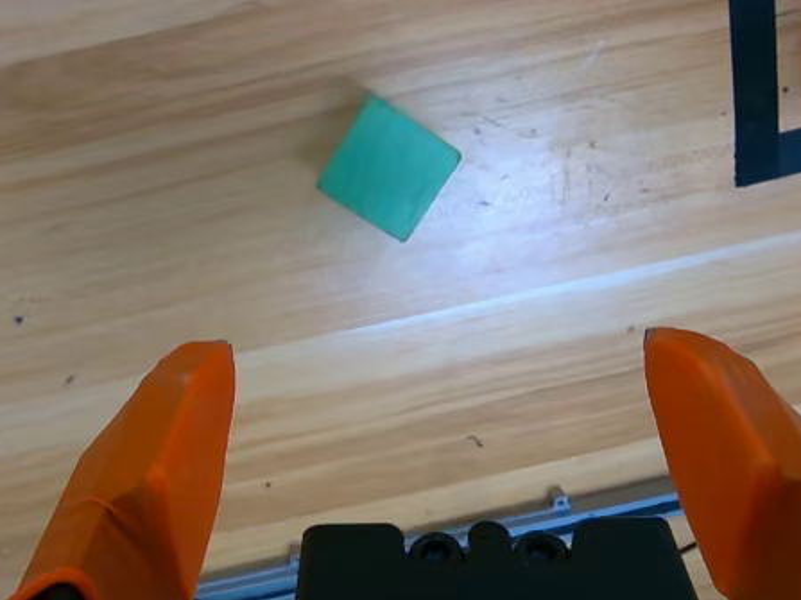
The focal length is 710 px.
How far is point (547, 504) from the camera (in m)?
0.360
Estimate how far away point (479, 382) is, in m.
0.336
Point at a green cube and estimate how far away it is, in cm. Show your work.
Location: (391, 165)
Edge pixels: (358, 214), (418, 123)
Size in the image = √((418 - 358)² + (214 - 123)²) = 109 px
Physical size ≈ 4.0 cm
Distance from the camera = focal length × physical size / size in the image = 710 × 4.0 / 109 = 26.1 cm
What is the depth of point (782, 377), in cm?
34.8
